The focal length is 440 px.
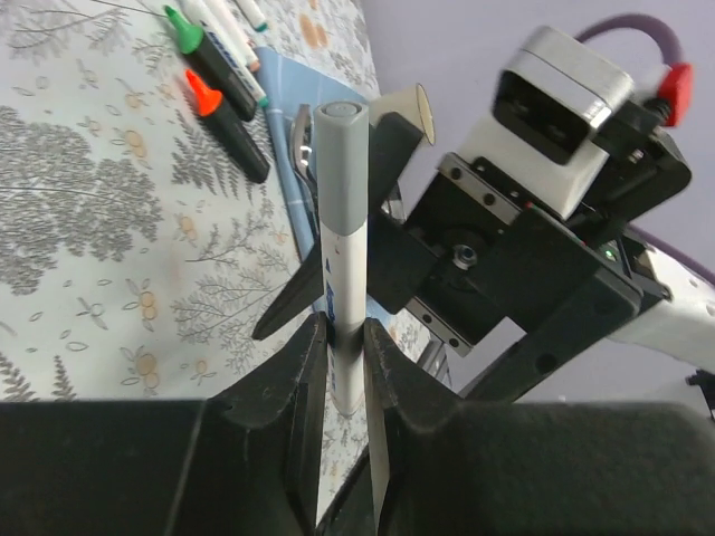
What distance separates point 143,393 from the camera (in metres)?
0.238

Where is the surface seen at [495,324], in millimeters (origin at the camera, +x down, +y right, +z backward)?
(28, 79, -235)

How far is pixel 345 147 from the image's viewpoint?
10.0cm

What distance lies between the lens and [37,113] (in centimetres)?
20.8

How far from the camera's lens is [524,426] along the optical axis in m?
0.033

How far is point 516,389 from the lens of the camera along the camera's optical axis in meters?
0.186

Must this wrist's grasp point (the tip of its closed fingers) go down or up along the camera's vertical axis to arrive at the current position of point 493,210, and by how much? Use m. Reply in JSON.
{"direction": "up", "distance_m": 0.047}

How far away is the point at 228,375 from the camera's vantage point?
0.301 metres

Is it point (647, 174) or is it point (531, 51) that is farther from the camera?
point (647, 174)

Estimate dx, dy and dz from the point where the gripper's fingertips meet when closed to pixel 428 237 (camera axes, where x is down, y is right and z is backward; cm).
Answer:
(-3.6, 4.4, -8.3)

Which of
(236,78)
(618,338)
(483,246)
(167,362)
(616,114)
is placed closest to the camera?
(616,114)

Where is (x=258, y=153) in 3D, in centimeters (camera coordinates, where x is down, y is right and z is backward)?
(-9.5, -7.2, -35.0)

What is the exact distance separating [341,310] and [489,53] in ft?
2.362

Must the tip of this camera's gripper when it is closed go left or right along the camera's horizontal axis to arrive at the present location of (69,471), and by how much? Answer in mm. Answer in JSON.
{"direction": "left", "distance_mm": 18}

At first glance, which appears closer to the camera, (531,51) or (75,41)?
(531,51)

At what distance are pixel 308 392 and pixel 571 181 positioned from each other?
16.2 centimetres

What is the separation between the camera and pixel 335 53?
0.579m

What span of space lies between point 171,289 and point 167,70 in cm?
14.8

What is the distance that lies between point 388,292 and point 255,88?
22.7 centimetres

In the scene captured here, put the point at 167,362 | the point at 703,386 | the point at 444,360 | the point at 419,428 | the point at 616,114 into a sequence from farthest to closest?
1. the point at 444,360
2. the point at 703,386
3. the point at 167,362
4. the point at 616,114
5. the point at 419,428

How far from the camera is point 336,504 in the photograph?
40.5 cm

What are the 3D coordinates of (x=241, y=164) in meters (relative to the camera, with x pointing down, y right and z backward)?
(-0.084, -0.084, -0.344)

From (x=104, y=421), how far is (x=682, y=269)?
380 millimetres

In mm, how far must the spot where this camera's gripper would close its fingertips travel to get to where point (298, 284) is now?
59

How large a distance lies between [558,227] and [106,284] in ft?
0.725

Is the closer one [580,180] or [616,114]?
[616,114]

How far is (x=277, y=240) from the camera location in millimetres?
383
